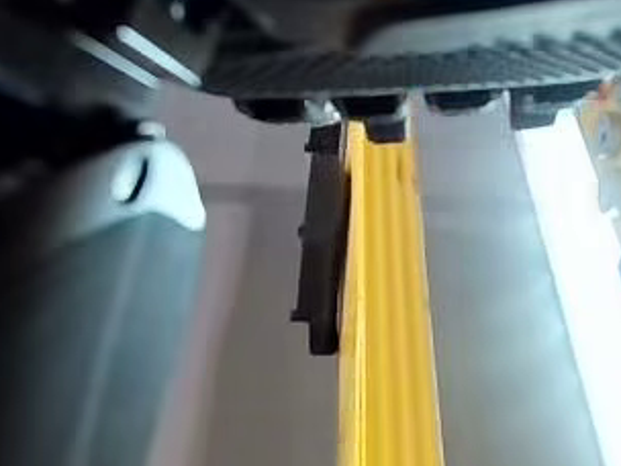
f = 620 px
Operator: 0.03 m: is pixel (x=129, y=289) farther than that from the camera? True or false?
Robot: True.
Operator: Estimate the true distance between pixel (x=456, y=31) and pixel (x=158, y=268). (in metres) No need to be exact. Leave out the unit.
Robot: 0.04
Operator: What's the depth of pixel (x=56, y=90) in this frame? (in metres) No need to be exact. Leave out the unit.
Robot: 0.05
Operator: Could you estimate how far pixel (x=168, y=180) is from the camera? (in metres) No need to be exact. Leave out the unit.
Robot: 0.06
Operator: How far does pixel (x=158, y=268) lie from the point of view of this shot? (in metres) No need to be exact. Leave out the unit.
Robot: 0.07
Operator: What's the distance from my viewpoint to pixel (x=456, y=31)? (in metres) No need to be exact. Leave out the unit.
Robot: 0.05
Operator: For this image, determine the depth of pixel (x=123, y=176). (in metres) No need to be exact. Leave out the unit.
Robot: 0.06
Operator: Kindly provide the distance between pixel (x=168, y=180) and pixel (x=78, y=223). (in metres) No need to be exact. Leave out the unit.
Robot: 0.01
